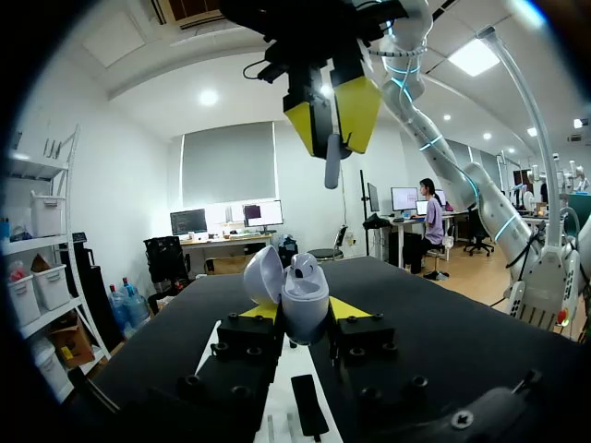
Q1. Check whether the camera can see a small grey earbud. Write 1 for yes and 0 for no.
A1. 1

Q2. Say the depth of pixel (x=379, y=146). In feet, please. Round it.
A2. 10 feet

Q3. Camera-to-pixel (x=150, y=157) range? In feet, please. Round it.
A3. 7 feet

